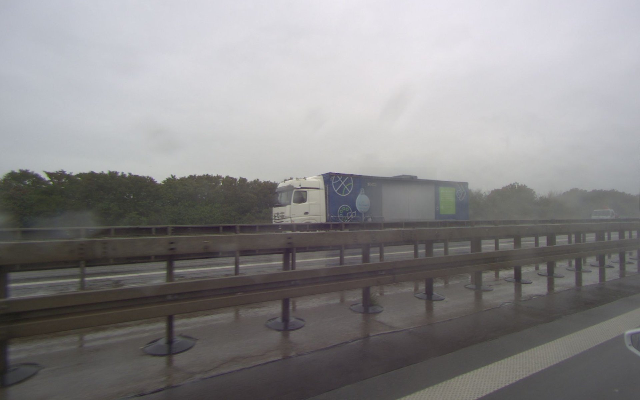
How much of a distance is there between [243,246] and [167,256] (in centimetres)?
79

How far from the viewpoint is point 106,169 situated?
2395 cm

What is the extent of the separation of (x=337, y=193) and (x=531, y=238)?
10740 millimetres

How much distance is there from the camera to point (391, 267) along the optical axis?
4.67 metres

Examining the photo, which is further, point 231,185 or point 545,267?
point 231,185

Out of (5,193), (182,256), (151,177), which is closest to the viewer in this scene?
(182,256)

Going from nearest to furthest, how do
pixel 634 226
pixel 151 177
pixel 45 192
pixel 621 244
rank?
pixel 621 244
pixel 634 226
pixel 45 192
pixel 151 177

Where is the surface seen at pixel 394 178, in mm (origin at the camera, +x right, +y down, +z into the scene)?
(5045, -1622, 23080)

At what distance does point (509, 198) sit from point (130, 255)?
5815 cm

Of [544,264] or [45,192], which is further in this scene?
[45,192]

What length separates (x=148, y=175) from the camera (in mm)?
26078

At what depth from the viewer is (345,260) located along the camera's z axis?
4388 millimetres

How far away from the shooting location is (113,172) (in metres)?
23.3

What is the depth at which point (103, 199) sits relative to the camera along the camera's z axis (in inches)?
893

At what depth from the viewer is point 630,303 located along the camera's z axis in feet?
17.0

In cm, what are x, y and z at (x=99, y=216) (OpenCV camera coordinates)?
(-1531, 95, 2257)

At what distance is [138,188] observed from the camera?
80.0 feet

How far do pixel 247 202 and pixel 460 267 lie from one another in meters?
24.7

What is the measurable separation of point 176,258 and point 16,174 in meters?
26.2

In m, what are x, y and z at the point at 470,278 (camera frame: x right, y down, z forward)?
(2.75, 1.36, 6.10)

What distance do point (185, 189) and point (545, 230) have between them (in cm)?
2446

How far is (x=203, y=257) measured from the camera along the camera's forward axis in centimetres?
354
